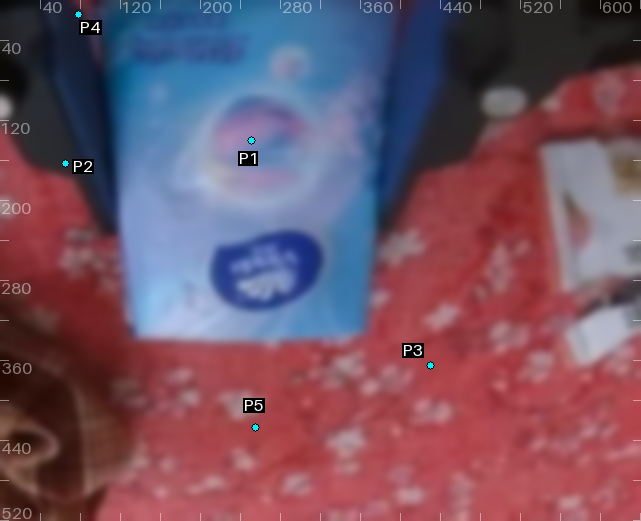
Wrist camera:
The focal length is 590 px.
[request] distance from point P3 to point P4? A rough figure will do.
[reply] 125 mm
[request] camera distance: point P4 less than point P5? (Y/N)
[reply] Y
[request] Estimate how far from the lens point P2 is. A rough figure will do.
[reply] 92 mm
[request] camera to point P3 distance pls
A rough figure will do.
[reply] 162 mm
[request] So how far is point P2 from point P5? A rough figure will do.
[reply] 106 mm
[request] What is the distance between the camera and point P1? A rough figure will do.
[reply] 105 mm
